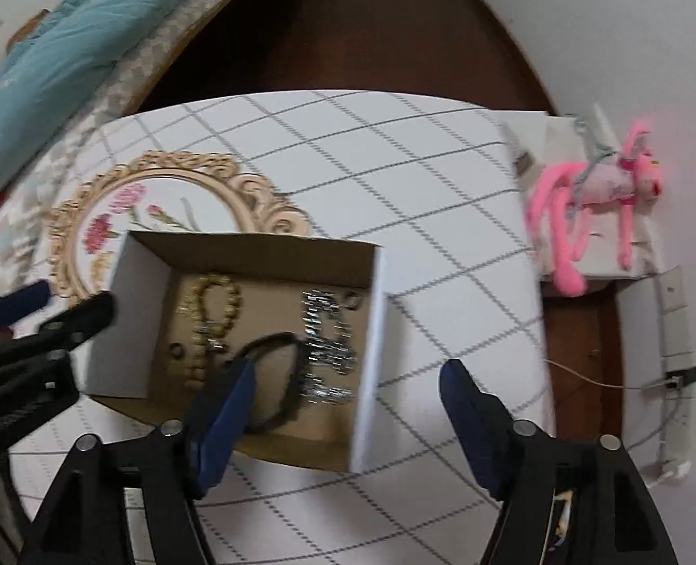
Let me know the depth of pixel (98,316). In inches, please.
It's roughly 4.7in from the lens.
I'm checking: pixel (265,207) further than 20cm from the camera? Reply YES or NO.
YES
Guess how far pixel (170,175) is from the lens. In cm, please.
About 28.3cm.
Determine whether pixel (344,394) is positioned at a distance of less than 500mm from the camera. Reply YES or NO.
YES
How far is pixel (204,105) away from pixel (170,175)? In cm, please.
11.1cm
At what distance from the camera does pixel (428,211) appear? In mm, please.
Its depth is about 257mm.
